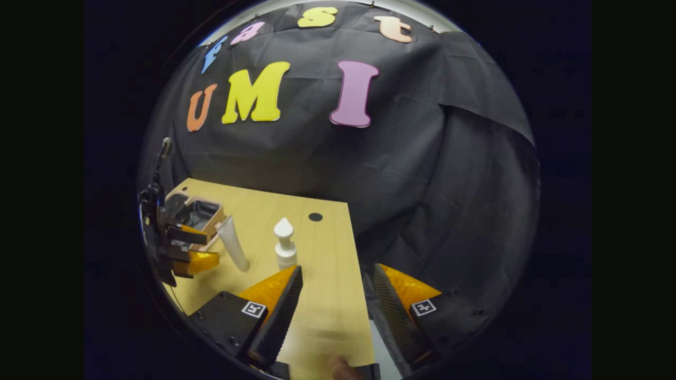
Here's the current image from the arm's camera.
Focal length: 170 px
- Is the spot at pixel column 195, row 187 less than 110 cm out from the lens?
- yes
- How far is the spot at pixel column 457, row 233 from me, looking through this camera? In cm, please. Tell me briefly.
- The depth of the spot at pixel column 457, row 233 is 55.4 cm.
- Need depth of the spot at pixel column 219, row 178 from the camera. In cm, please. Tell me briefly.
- From the lens, the spot at pixel column 219, row 178 is about 75.6 cm away.
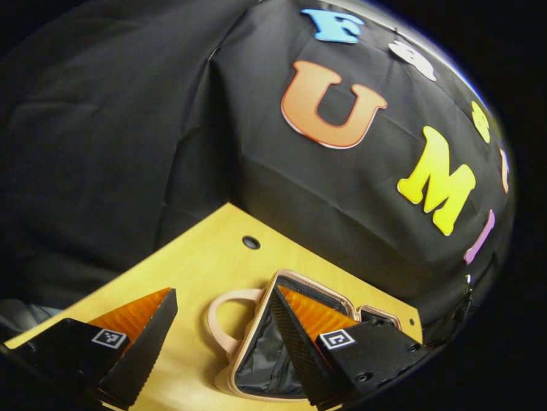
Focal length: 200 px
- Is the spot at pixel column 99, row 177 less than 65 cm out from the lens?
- yes
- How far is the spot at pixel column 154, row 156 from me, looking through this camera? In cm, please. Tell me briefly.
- The depth of the spot at pixel column 154, row 156 is 49.2 cm.
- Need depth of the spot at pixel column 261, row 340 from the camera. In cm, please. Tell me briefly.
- From the lens, the spot at pixel column 261, row 340 is about 19.5 cm away.
